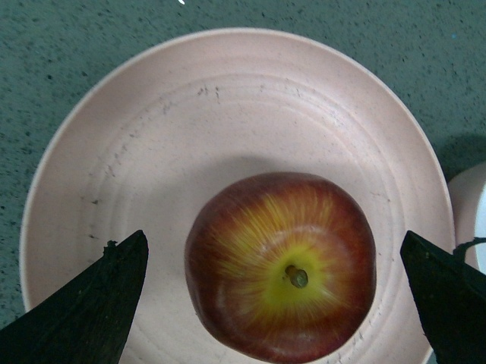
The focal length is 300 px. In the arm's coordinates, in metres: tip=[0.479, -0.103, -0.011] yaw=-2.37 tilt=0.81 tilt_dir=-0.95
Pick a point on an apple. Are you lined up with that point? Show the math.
Apple: at (281, 259)
Going straight down, the gripper lands at: (271, 241)
Gap right in the image: about 0.004 m
Gap up in the image: about -0.006 m
Image right, in the arm's axes = (cos(yaw), sin(yaw)) = (cos(-2.37), sin(-2.37)) = (-0.717, -0.697)
Image up, in the arm's axes = (-sin(yaw), cos(yaw)) = (0.697, -0.717)
Move = gap right * image right + gap up * image up = 0.004 * (-0.717, -0.697) + (-0.006) * (0.697, -0.717) = (-0.007, 0.002) m
Goal = tip + move = (0.479, -0.103) + (-0.007, 0.002) = (0.472, -0.101) m
Distance to move = sqrt((-0.007)^2 + 0.002^2) = 0.007 m
Lined up (within 0.02 m)? 0.007 < 0.02, so yes
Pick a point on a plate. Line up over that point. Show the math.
Plate: at (215, 108)
Going straight down, the gripper lands at: (271, 241)
Gap right in the image: about -0.017 m
Gap up in the image: about 0.081 m
Image right, in the arm's axes = (cos(yaw), sin(yaw)) = (cos(-2.37), sin(-2.37)) = (-0.717, -0.697)
Image up, in the arm's axes = (-sin(yaw), cos(yaw)) = (0.697, -0.717)
Move = gap right * image right + gap up * image up = -0.017 * (-0.717, -0.697) + 0.081 * (0.697, -0.717) = (0.069, -0.046) m
Goal = tip + move = (0.479, -0.103) + (0.069, -0.046) = (0.548, -0.149) m
Distance to move = sqrt(0.069^2 + (-0.046)^2) = 0.083 m
Lined up to begin with (within 0.02 m)? 0.083 >= 0.02, so no
